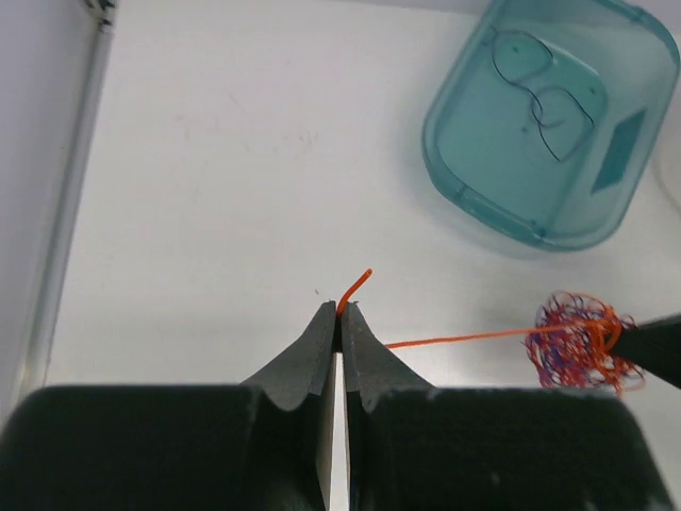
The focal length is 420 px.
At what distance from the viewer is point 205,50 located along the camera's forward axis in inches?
22.46

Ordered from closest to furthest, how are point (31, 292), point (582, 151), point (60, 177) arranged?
1. point (31, 292)
2. point (60, 177)
3. point (582, 151)

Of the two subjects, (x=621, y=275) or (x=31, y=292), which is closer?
(x=31, y=292)

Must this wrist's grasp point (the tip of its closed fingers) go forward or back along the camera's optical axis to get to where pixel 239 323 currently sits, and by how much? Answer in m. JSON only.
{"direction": "forward", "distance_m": 0.337}

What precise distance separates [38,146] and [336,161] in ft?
1.221

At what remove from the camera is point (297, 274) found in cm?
50.6

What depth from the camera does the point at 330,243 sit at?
51.8 cm

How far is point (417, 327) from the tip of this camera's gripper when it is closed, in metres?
0.369

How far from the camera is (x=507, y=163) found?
1.845ft

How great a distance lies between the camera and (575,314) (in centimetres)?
39.2

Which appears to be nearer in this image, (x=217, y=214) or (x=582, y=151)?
(x=217, y=214)

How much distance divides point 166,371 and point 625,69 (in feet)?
2.368

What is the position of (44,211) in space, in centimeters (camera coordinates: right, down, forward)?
(-37.6, -6.4, 51.9)

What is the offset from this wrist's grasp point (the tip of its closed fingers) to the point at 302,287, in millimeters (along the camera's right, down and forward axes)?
(-47, 14, 353)

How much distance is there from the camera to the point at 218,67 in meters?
0.566

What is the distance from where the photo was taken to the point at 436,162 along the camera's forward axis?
46.3cm

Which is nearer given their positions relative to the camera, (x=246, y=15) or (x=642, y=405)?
(x=642, y=405)

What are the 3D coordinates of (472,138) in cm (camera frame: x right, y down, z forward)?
(17.7, -16.8, 56.7)

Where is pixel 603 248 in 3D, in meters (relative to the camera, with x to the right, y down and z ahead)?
(0.345, -0.018, 0.547)

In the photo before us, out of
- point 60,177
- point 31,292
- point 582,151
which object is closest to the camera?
point 31,292

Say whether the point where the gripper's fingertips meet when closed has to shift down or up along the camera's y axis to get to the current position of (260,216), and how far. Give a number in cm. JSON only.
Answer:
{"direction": "up", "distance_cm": 7.4}

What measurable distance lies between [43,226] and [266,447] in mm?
607

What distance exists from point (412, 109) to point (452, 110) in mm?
55

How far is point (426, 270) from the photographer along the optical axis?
519 millimetres

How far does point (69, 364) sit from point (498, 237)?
532 mm

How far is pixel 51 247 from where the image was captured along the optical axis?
51.1 centimetres

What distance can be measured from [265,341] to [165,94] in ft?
1.157
